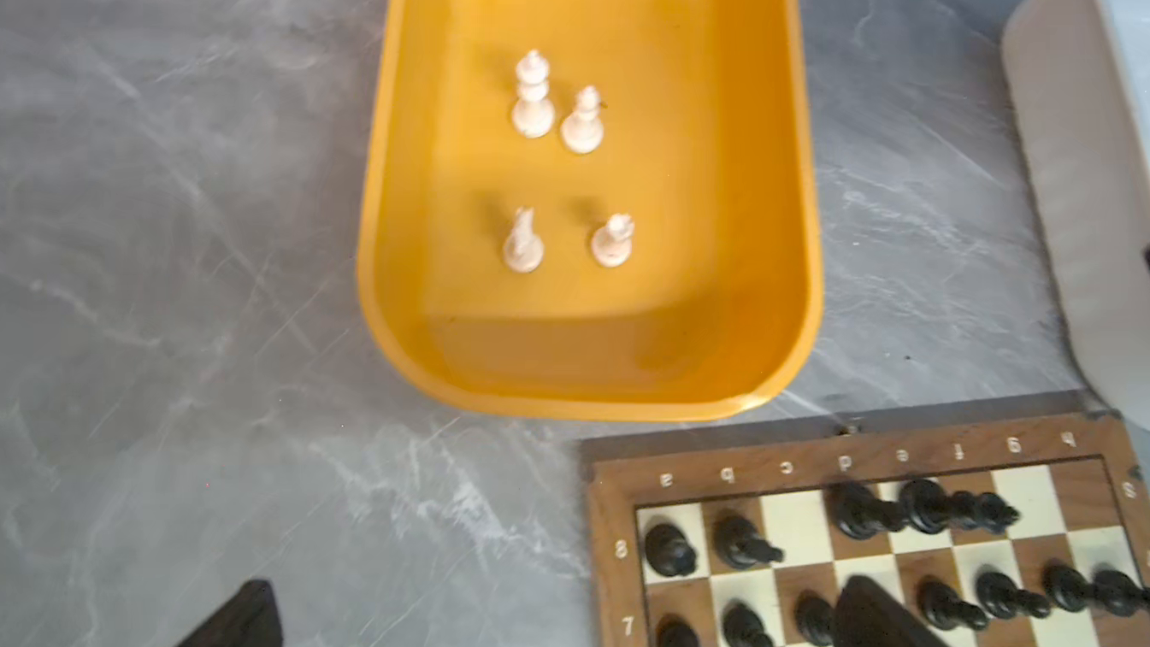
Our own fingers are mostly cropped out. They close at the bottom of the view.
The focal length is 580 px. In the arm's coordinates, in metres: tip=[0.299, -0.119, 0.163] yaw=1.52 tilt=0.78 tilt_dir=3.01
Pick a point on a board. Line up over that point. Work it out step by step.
Board: pixel (754, 470)
Spot straight below the gripper: (523, 536)
Error right in the image ≈ 0.094 m
Error up in the image ≈ 0.024 m
Image right, in the arm's axes = (cos(yaw), sin(yaw)) = (cos(1.52), sin(1.52)) = (0.051, 0.999)
Image up, in the arm's axes = (-sin(yaw), cos(yaw)) = (-0.999, 0.051)
Move = error right × image right + error up × image up = 0.094 × (0.051, 0.999) + 0.024 × (-0.999, 0.051) = (-0.019, 0.095) m
Target = tip + move = (0.299, -0.119) + (-0.019, 0.095) = (0.280, -0.024) m
Length of the move = √((-0.019)² + 0.095²) = 0.097 m
Already lined up (within 0.02 m)? 0.097 ≥ 0.02, so no
